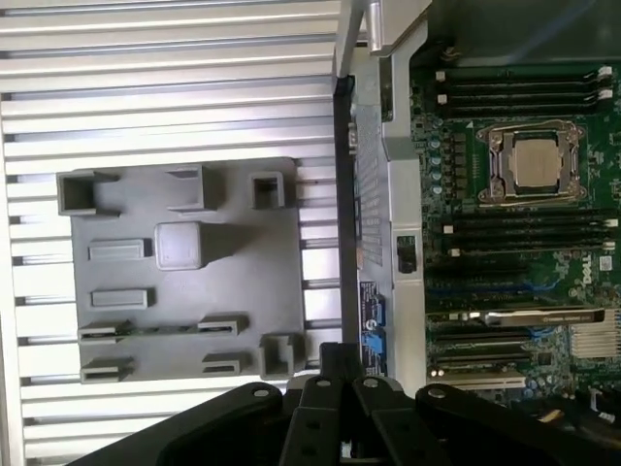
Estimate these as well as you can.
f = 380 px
(1) How much distance lies between the surface at (431, 446) and the surface at (104, 62), point to point? Round it. Spell it out.
Solution: Seventeen inches.
(2) How much distance lies between the surface at (259, 270) and the surface at (36, 122), point to point? Round it. Spell it out.
Solution: Ten inches.
(3) How much distance lies between the surface at (528, 356) and the surface at (616, 315), point to point? Round it. Spell it out.
Solution: Four inches.
(4) How far away does the surface at (431, 446) sit from the point where this was shot? Round it. Spell it out.
Solution: Three inches.
(5) Estimate depth: the surface at (528, 356). Round it. Spell it out.
Solution: Fourteen inches.
(6) Camera distance of the surface at (104, 62)? Round it. Spell it out.
Solution: Fifteen inches.
